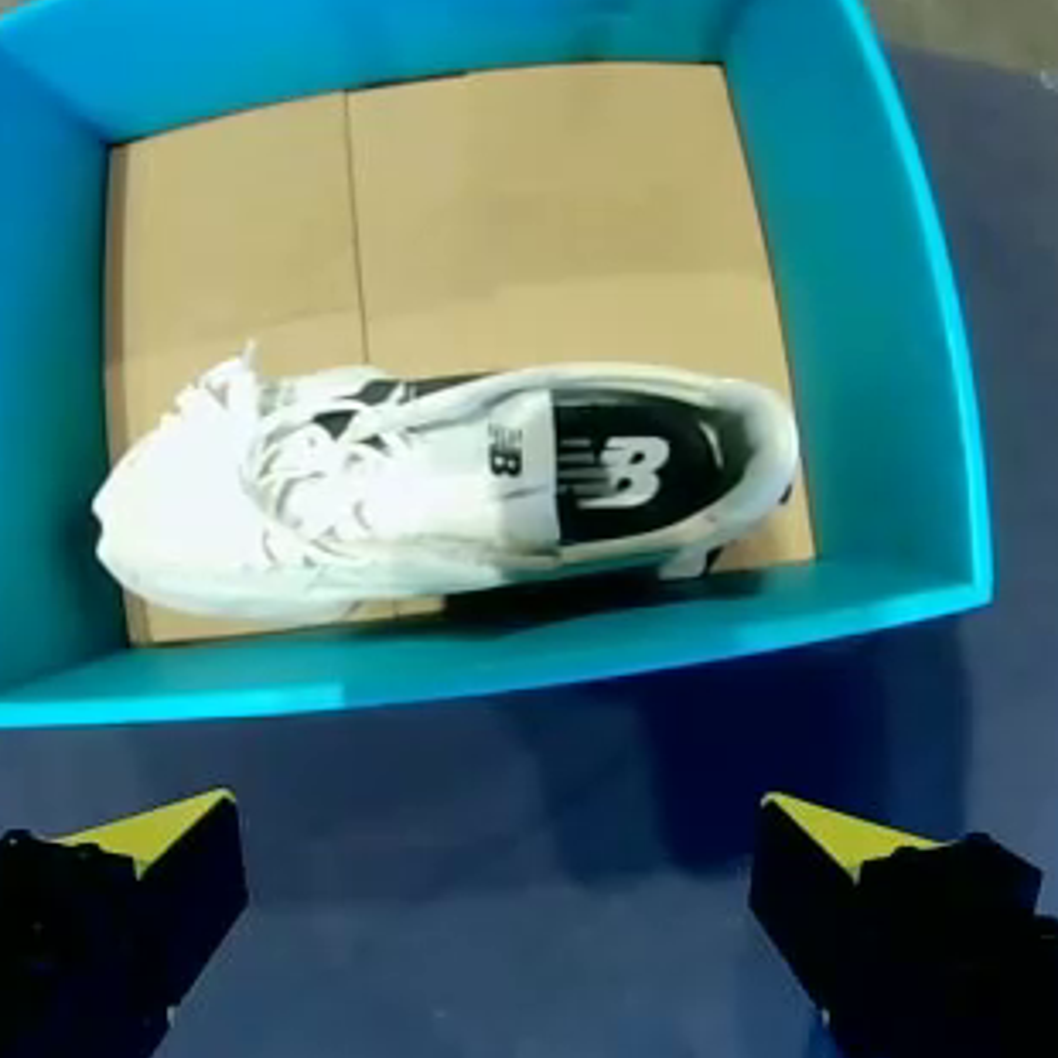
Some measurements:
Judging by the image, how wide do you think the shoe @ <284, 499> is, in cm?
7.3 cm
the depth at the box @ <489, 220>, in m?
0.334 m
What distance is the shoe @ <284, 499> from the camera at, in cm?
25.2 cm
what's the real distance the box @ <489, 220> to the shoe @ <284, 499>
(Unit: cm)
18.3 cm
